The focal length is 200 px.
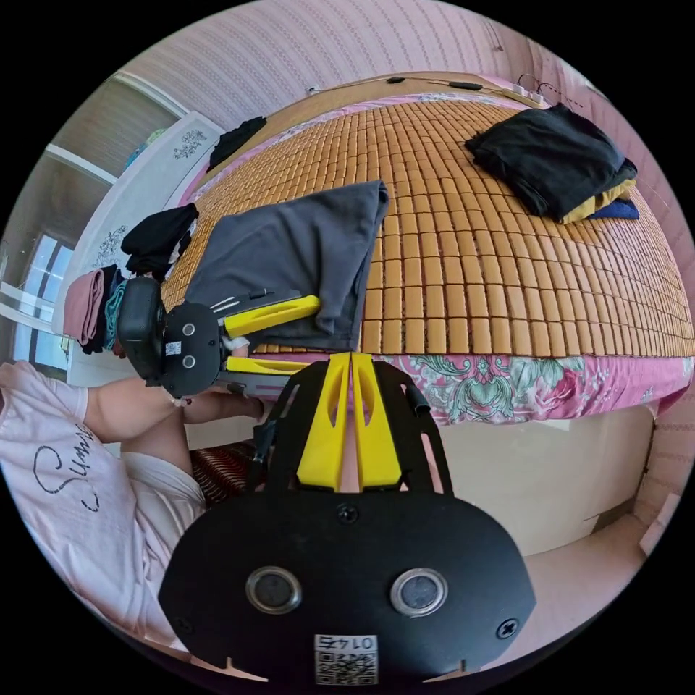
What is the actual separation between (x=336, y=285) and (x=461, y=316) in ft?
0.476

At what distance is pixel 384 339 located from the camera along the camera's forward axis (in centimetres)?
22.4

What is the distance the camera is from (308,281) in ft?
0.849

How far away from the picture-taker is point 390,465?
0.199ft

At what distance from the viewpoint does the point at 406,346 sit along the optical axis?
21.4 cm

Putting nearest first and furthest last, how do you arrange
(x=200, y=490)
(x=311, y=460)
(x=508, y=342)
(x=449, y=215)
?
(x=311, y=460)
(x=508, y=342)
(x=449, y=215)
(x=200, y=490)

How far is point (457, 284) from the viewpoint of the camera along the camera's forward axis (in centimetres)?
20.4

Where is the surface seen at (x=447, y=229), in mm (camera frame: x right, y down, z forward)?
(132, -164, 216)

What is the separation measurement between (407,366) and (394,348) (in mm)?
24

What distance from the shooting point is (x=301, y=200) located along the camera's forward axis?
0.281 metres

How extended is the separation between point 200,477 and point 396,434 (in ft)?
1.675

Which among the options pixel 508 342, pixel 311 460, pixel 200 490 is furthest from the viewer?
pixel 200 490

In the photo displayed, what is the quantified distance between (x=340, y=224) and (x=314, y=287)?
0.331 ft

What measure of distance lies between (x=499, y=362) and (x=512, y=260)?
0.127 metres

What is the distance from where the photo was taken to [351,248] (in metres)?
0.235

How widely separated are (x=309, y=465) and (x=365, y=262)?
238 mm

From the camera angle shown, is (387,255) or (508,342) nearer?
(508,342)

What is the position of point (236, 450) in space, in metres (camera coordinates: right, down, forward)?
(-0.311, 0.270, 0.487)

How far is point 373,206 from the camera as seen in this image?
23.5 cm

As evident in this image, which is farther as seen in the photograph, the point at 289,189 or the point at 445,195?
the point at 289,189

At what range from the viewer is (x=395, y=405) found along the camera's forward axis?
0.082 meters

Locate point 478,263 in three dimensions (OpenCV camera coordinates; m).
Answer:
(0.158, -0.109, 0.197)
